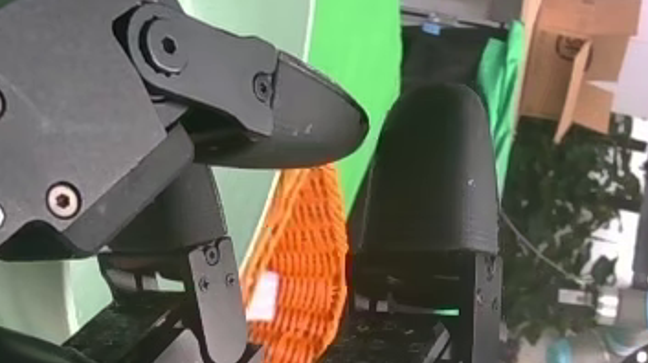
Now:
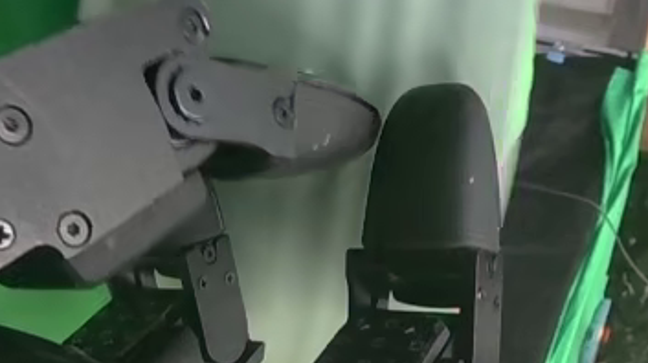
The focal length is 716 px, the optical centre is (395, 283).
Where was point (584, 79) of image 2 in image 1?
[459, 50]
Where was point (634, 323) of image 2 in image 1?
[528, 283]
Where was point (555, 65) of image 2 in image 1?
[431, 36]
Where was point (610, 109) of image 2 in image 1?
[485, 78]
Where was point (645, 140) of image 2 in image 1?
[525, 106]
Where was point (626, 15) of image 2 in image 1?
out of view
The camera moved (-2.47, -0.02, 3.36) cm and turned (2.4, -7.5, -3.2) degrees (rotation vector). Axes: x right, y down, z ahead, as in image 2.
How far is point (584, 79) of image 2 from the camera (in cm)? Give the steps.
Match in image 1: (459, 50)
Lens distortion: small
Corrected for the turn = (459, 50) rotated by (-2.4, 7.5, 3.2) degrees = (566, 85)
Disparity in x = 566 − 584 = -18 px
Pixels from centre = 566 − 395 = 171 px
Depth = (focal length × move right − pixels from centre × move ahead) ÷ disparity = (716 × (-2.47) − 171 × 3.36) ÷ (-18) = (-1768.52 − 574.56) ÷ (-18) = -2343.08 ÷ (-18) = 130.2 cm
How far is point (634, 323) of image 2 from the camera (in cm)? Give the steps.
Match in image 1: (528, 283)
Lens distortion: small
Corrected for the turn = (528, 283) rotated by (-2.4, 7.5, 3.2) degrees = (627, 324)
Disparity in x = 627 − 634 = -7 px, too small to triangulate
Depth ≈ 425.1 cm
